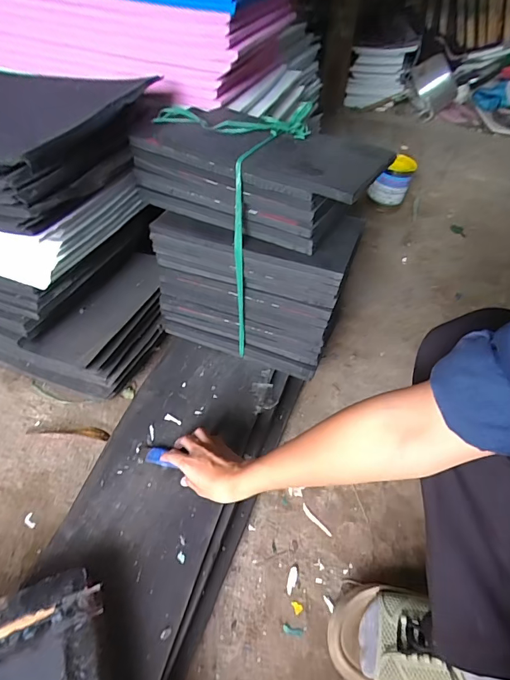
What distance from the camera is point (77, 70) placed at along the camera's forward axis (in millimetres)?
738

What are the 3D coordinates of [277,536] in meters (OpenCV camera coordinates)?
(0.031, 0.278, 0.562)

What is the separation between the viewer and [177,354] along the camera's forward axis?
720mm

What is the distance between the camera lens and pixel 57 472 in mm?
614

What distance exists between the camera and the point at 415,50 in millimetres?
1815

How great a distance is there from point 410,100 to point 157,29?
1669 millimetres

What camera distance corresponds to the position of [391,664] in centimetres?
42.9

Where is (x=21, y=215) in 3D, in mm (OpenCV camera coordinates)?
(-268, -143, 458)

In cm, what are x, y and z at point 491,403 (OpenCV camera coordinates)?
(14.5, 3.9, 24.5)

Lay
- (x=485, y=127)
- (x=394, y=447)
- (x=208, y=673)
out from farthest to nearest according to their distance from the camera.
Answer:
1. (x=485, y=127)
2. (x=208, y=673)
3. (x=394, y=447)

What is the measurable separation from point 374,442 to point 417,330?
23.28 inches

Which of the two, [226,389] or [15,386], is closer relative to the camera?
[226,389]

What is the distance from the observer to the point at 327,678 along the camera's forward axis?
18.08 inches

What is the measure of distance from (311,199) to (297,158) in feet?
0.225

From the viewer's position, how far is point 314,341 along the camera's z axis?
2.012 ft

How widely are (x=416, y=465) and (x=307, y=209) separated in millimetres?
317

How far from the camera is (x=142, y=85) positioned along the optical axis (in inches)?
24.79

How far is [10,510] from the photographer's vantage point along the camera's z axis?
0.575m

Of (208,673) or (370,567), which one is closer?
(208,673)

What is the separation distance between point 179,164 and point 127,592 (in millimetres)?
540

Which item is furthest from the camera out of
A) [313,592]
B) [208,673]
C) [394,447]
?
[313,592]

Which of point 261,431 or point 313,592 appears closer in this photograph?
point 313,592

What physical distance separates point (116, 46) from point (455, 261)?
2.858 feet
